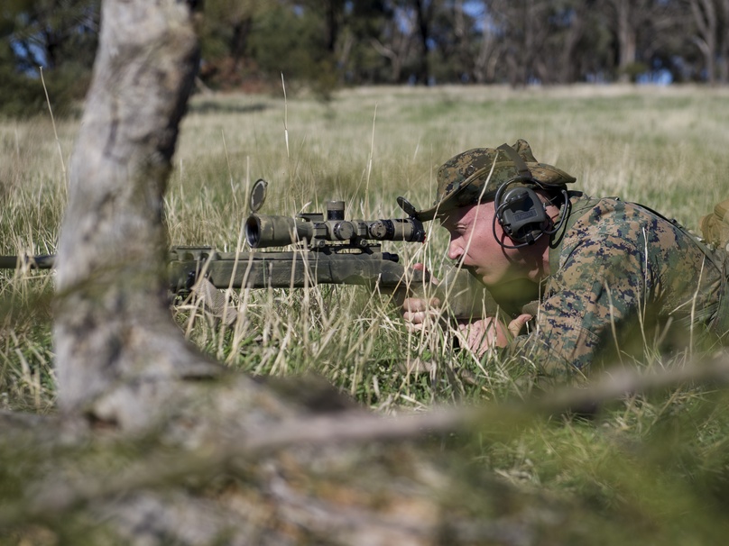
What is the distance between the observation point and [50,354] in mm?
2984

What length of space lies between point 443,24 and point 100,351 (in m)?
71.6

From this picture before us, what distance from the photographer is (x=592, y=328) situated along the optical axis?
2976 mm

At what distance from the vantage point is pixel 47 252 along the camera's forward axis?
421 centimetres

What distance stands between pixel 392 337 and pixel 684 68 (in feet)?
275

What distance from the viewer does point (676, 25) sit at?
65.6m

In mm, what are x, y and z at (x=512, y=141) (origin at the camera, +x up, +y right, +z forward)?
(2145, 2394, 12733)

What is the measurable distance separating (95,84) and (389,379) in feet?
5.44

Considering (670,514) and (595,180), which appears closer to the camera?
(670,514)

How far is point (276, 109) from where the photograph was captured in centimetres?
2449

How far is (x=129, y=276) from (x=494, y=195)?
197cm

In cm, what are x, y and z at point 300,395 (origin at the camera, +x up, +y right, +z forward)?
(-24, -13, 158)

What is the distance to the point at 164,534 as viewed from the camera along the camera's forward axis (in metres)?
1.44

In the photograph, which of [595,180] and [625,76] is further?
[625,76]

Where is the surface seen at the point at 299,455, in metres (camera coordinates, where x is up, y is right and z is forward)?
(-0.34, -0.12, 1.46)

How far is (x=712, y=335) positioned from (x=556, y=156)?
513 centimetres

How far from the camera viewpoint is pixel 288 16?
52.8m

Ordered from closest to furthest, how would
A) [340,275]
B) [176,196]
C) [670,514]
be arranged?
[670,514] → [340,275] → [176,196]

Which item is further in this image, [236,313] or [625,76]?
[625,76]

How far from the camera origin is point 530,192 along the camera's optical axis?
3.16 metres

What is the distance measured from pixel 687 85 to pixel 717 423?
42389 millimetres

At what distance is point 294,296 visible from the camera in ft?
12.1

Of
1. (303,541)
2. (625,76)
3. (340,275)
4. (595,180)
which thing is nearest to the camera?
(303,541)
